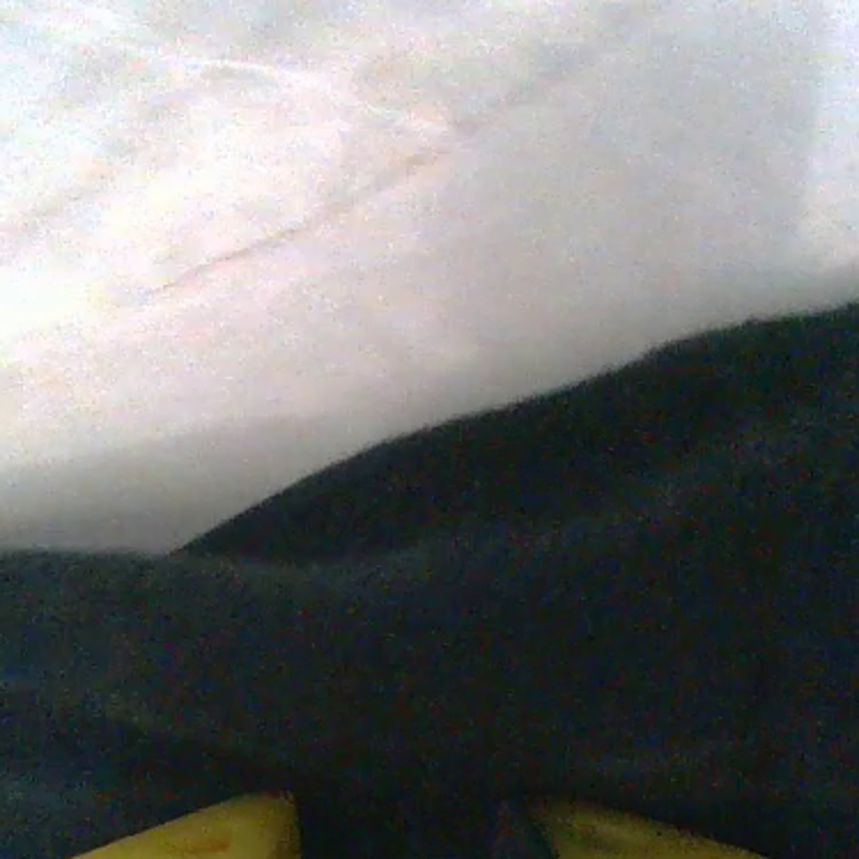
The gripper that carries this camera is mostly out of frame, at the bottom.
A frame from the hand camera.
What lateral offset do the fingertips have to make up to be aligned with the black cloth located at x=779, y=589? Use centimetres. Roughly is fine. right 3 cm
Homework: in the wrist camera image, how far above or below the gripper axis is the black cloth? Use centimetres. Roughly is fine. up 3 cm
